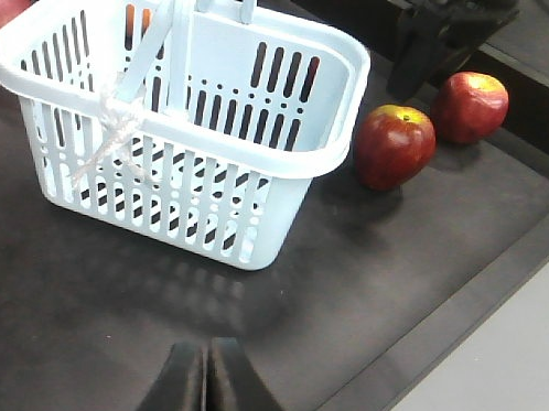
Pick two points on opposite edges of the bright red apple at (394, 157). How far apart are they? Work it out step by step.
True span: about 7.9 cm
Edge pixels: (394, 105), (394, 186)
Apparent span = 186 - 105 = 81 px
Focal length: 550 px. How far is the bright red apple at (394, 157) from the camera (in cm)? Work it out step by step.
Distance from the camera = focal length * true span / apparent span = 550 * 7.9 / 81 = 53.6 cm
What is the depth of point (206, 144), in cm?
35.1
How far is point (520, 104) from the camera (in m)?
0.648
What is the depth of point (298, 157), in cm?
34.6
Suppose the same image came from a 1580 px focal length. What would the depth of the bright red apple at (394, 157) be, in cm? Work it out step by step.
Distance from the camera = focal length * true span / apparent span = 1580 * 7.9 / 81 = 154.1 cm
